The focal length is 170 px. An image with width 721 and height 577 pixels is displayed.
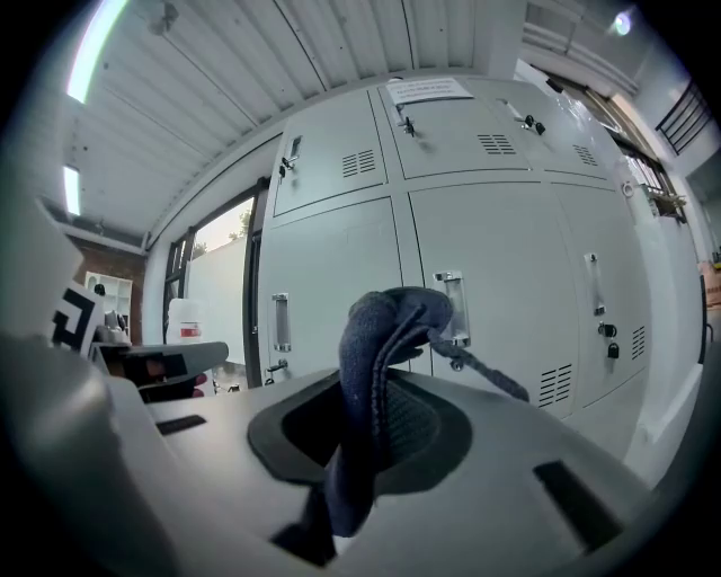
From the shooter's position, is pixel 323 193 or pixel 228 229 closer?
pixel 323 193

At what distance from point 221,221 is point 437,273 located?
8.330ft

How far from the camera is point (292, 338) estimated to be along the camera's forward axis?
285 mm

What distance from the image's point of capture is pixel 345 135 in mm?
333

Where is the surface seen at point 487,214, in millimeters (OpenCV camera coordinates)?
(198, -109, 225)

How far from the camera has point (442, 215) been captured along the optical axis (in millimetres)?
246

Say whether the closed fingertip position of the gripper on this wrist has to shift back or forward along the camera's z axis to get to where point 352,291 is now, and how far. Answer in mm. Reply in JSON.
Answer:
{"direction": "forward", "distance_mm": 161}

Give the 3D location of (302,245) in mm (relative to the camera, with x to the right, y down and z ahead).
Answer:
(-113, -72, 309)

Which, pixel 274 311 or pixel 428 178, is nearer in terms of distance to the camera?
pixel 428 178

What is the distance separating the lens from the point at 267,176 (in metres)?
1.460

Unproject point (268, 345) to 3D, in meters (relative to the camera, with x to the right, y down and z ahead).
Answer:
(-0.182, 0.121, 0.298)

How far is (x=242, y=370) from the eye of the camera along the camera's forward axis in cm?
124.9

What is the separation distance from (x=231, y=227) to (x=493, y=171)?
89.28 inches

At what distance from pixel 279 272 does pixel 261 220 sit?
1.452 meters

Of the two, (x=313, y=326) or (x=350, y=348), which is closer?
(x=350, y=348)

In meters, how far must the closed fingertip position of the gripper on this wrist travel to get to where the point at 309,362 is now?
0.201

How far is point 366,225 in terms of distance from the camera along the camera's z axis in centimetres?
27.8

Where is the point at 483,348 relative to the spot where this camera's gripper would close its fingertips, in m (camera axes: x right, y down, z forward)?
(0.177, 0.039, 0.095)

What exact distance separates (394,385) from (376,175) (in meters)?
0.331

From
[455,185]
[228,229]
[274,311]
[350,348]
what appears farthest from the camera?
[228,229]

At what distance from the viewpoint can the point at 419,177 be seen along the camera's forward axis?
26.8 cm

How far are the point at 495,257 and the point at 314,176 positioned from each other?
378mm

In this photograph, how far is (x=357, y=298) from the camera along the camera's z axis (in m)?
0.263

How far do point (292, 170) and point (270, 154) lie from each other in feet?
4.598

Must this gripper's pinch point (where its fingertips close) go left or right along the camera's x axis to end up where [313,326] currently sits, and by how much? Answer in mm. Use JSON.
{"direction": "left", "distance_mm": 75}

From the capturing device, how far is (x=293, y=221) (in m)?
0.327

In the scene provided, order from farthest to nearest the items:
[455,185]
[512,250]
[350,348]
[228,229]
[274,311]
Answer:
[228,229], [274,311], [455,185], [512,250], [350,348]
